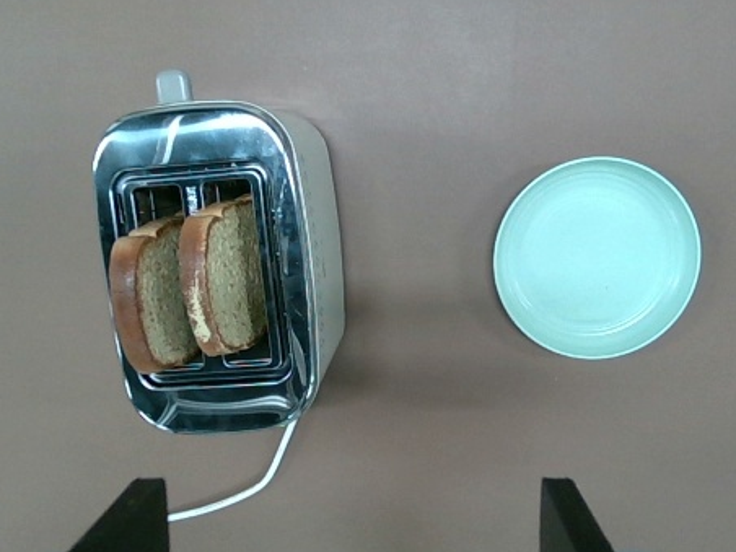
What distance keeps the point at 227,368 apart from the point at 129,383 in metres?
0.075

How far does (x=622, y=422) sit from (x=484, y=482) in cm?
15.8

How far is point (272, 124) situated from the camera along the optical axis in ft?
1.452

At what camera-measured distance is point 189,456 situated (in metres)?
0.701

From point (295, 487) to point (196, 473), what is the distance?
0.110m

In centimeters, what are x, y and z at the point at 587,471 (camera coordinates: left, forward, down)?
(-23.2, 66.3, 20.6)

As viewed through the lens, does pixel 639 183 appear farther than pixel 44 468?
No

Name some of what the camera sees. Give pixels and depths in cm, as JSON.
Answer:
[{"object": "toaster", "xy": [308, 245], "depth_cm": 46.3}, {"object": "pale green plate", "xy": [598, 258], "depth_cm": 61.0}]

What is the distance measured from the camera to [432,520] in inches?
27.20

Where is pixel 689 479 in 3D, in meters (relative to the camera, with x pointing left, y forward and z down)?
(-0.339, 0.654, 0.214)

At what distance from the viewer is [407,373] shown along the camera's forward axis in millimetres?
658

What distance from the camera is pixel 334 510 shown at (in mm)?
699

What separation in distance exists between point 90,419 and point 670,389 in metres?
0.615

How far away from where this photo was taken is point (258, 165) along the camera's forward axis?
1.466 ft

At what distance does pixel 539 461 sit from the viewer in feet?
2.184

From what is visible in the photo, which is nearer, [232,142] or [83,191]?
[232,142]

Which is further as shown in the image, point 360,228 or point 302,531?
point 302,531

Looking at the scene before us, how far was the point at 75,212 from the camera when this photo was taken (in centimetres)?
65.5
